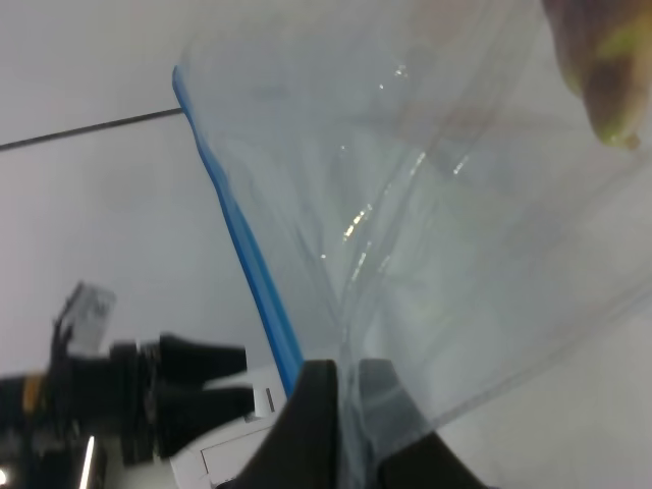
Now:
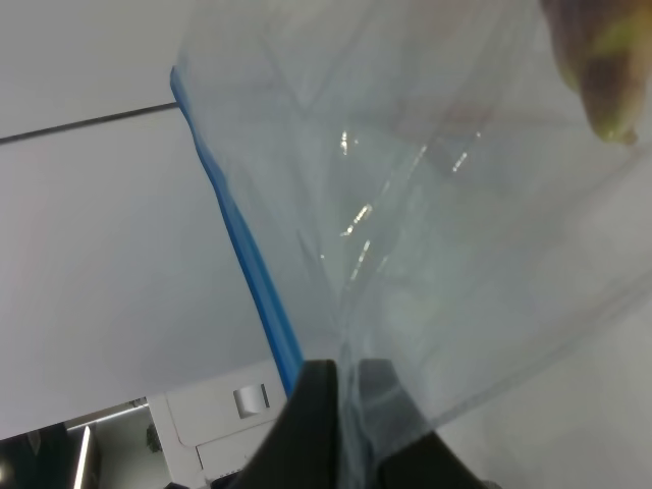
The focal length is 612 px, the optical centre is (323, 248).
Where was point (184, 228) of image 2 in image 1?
[191, 232]
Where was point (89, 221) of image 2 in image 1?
[96, 225]
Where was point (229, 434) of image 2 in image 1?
[234, 438]
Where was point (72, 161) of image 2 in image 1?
[80, 166]
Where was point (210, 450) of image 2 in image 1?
[215, 455]
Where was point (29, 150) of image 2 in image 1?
[37, 154]
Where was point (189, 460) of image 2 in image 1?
[195, 465]
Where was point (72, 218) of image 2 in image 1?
[80, 222]
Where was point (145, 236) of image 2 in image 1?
[151, 241]
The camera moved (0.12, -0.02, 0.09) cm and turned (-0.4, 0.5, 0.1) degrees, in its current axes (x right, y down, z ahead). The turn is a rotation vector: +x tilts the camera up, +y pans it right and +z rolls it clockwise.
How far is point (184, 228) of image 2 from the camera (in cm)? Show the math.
Same point in image 1: (191, 232)
Lens distortion: small
Corrected for the turn = (191, 232) rotated by (0.4, -0.5, -0.1) degrees = (185, 228)
Shift in x = 185 − 184 = 1 px, too small to triangulate
Estimated depth ≈ 83.6 cm
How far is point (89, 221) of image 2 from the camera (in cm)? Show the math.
Same point in image 1: (96, 225)
Lens distortion: small
Corrected for the turn = (96, 225) rotated by (0.4, -0.5, -0.1) degrees = (90, 221)
Shift in x = 90 − 89 = 1 px, too small to triangulate
Estimated depth ≈ 80.7 cm
